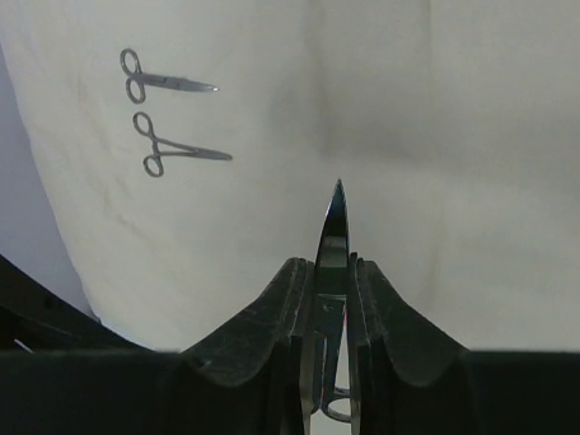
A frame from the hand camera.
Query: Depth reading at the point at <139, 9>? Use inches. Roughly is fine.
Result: 18
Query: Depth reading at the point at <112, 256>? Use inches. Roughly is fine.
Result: 27
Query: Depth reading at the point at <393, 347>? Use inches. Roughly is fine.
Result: 3
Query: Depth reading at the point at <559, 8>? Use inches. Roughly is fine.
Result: 9
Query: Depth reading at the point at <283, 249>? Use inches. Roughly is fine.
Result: 18
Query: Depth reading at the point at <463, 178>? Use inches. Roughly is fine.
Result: 12
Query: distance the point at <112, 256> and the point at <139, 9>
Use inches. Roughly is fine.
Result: 14
